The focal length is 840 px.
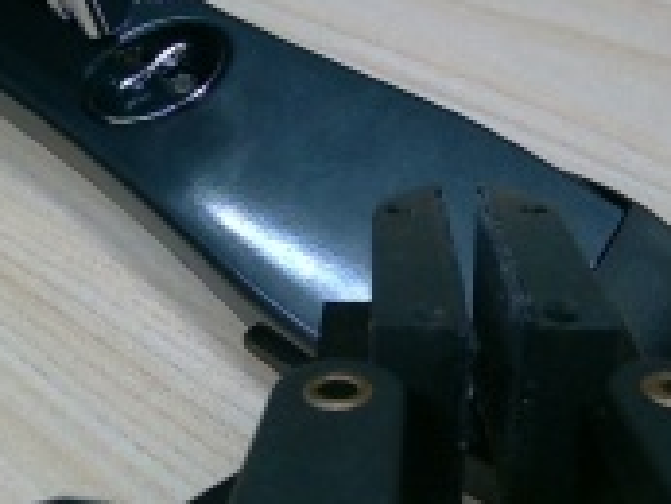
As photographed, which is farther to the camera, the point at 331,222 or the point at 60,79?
the point at 60,79

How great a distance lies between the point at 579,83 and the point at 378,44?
1.64 inches

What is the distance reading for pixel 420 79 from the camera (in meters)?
0.163

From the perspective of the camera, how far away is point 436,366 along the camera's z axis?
0.072 meters

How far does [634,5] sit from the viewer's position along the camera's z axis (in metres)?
0.168

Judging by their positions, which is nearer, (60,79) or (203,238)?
(203,238)

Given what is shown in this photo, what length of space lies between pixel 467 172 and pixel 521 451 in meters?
0.060

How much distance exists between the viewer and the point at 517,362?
73 millimetres

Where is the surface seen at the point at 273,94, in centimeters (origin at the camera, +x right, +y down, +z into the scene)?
(-1.0, -2.7, 14.2)

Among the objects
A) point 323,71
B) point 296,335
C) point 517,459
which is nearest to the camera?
point 517,459

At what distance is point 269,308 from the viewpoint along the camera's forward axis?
11.9cm

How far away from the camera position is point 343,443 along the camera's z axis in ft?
0.204

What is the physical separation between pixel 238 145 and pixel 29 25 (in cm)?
5.5

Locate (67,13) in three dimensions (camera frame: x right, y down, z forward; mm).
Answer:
(-44, -40, 140)

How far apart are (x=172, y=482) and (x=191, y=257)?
0.033 meters

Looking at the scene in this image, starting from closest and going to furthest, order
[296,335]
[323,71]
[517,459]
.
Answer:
[517,459] < [296,335] < [323,71]

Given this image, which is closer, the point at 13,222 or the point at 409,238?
the point at 409,238

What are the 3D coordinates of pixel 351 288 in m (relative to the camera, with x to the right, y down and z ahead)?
(0.002, 0.005, 0.111)

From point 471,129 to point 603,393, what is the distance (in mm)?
69

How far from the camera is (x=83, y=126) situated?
145 millimetres

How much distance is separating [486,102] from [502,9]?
28 millimetres

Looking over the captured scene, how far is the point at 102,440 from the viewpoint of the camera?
0.126 meters

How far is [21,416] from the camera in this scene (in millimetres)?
130
